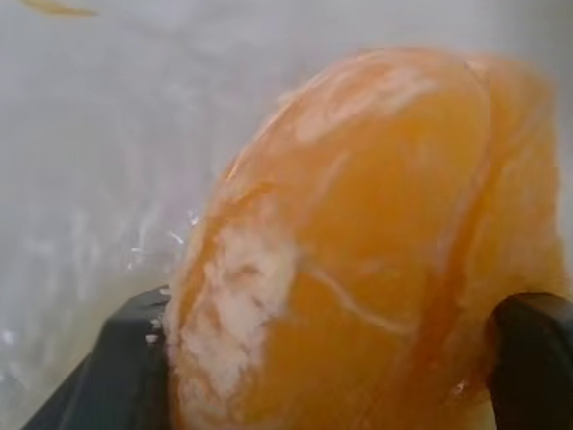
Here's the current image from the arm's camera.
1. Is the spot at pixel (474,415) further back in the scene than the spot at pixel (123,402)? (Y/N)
Y.
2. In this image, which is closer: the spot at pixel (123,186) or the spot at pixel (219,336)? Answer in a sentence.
For the spot at pixel (123,186) versus the spot at pixel (219,336), closer to the camera is the spot at pixel (219,336).
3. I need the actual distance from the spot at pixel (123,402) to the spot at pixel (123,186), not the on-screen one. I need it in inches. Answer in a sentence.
Going straight from the spot at pixel (123,402) to the spot at pixel (123,186) covers 2.1 in.
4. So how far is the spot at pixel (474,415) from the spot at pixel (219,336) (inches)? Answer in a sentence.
The Euclidean distance from the spot at pixel (474,415) to the spot at pixel (219,336) measures 1.6 in.
